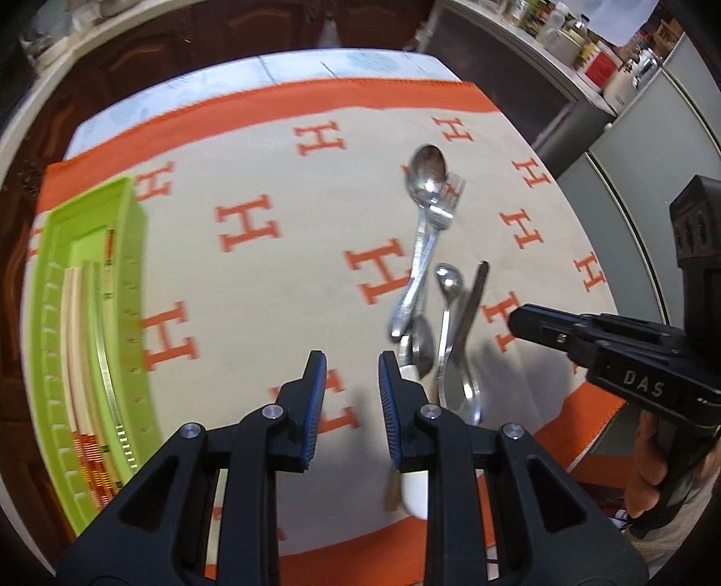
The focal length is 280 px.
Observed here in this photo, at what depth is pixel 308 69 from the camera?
30.5 centimetres

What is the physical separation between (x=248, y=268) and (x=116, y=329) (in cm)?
10.7

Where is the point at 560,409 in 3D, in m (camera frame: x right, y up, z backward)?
(0.200, -0.121, -0.192)

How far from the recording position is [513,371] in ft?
0.654

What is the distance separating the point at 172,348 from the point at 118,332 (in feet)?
0.154

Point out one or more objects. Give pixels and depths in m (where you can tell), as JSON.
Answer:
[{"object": "white-handled utensil", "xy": [412, 374]}, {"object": "big spoon", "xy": [426, 173], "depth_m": 0.233}, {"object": "smaller spoon", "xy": [448, 281], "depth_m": 0.215}, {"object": "fork", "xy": [445, 203], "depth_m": 0.243}]

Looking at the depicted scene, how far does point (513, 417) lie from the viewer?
7.30 inches

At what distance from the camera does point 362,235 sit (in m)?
0.218

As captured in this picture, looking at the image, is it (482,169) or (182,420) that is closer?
(182,420)

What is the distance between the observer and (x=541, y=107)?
0.462m

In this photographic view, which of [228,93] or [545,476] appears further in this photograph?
[228,93]

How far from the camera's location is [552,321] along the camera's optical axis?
124 millimetres

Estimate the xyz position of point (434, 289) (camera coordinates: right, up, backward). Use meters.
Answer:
(0.064, -0.004, -0.212)

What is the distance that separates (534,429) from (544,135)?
26.11 inches

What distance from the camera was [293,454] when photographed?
66 mm

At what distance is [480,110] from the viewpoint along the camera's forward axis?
32.5cm

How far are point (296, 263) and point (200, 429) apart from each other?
14.8 centimetres

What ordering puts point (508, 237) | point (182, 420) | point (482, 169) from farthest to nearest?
point (482, 169) > point (508, 237) > point (182, 420)
